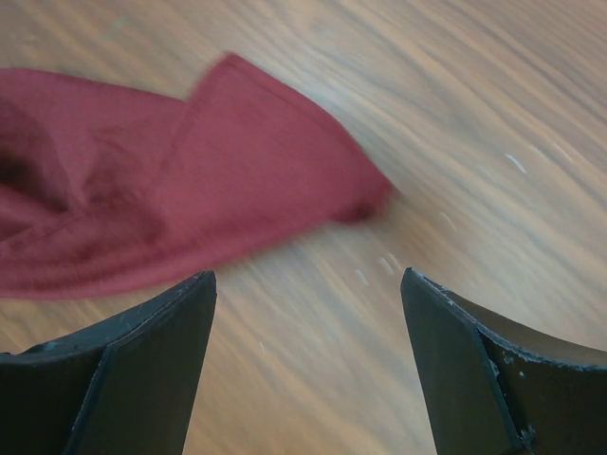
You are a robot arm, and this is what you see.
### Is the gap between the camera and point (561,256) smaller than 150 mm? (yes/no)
no

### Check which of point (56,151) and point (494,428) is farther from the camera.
point (56,151)

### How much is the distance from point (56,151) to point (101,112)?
48 mm

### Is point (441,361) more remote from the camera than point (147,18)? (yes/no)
no

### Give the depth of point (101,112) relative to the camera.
305 mm

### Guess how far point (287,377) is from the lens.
290 mm

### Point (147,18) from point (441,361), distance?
340 mm

